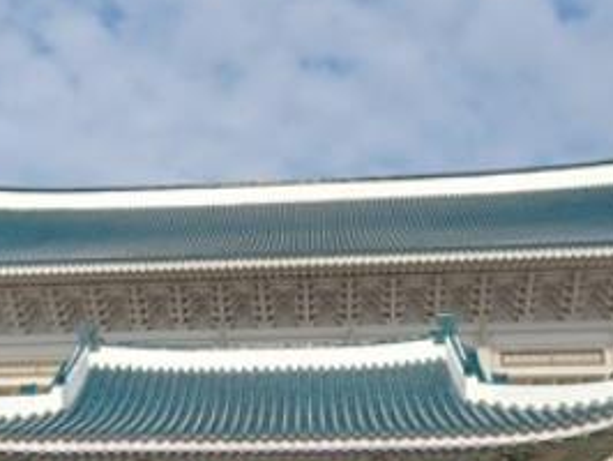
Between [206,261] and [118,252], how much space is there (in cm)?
373

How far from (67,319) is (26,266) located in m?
2.15

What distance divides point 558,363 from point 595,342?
1.02 meters

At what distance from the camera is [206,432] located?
15836 mm

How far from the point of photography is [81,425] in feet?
53.2

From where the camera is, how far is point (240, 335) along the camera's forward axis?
22795mm

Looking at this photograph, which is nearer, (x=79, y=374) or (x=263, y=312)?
(x=79, y=374)

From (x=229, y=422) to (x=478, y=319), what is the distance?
28.4 ft

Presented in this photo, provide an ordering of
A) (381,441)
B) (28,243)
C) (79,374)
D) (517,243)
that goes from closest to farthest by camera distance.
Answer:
(381,441) < (79,374) < (517,243) < (28,243)

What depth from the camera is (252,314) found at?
74.6ft

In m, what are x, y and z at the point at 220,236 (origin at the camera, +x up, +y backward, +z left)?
(-0.20, -26.47, 2.62)

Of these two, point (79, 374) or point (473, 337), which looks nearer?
point (79, 374)

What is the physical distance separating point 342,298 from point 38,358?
26.7 feet

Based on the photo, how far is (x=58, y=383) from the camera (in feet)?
57.4

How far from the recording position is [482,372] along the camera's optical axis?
17829mm

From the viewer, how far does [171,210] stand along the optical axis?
1187 inches

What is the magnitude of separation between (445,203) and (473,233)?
414 cm

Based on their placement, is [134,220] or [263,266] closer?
[263,266]

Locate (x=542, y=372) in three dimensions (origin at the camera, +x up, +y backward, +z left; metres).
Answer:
(-3.55, -22.33, -5.79)

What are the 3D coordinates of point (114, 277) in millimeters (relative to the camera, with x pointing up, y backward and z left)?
(-1182, -21603, 4805)

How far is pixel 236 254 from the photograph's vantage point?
2189 cm

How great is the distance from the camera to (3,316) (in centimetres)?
2261

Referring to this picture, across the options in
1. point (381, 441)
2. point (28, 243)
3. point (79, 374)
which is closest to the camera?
point (381, 441)
